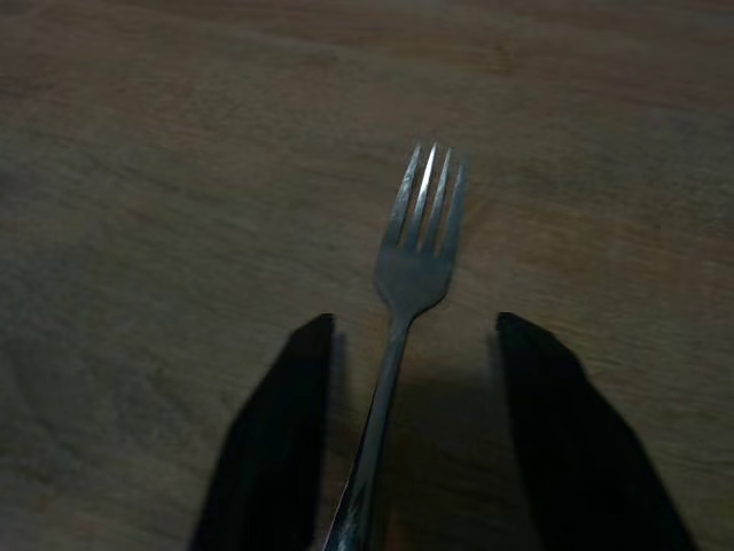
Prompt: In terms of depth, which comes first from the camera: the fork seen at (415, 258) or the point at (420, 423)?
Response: The point at (420, 423).

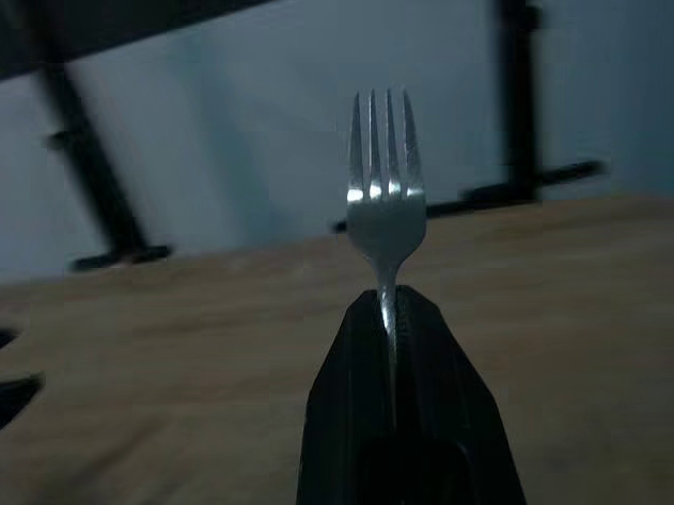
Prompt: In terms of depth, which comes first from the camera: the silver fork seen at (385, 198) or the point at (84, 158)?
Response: The silver fork seen at (385, 198).

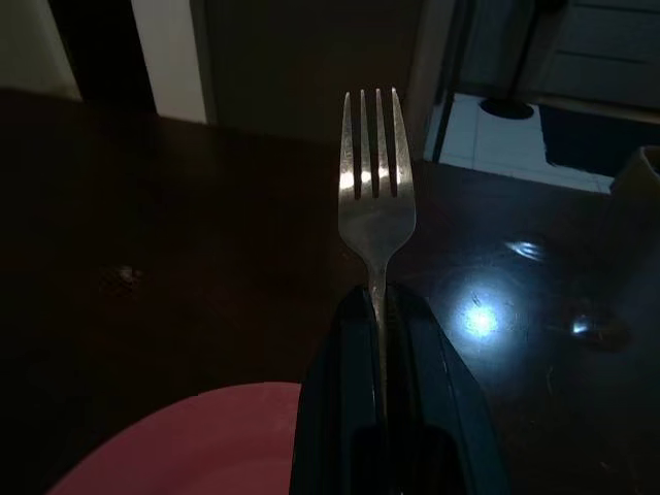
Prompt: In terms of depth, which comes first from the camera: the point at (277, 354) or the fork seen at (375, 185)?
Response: The fork seen at (375, 185).

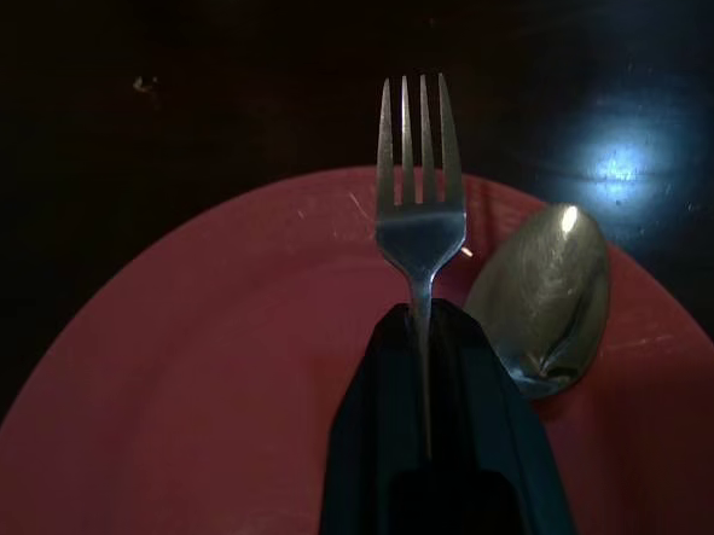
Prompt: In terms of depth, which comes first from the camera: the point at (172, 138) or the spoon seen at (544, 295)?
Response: The spoon seen at (544, 295).

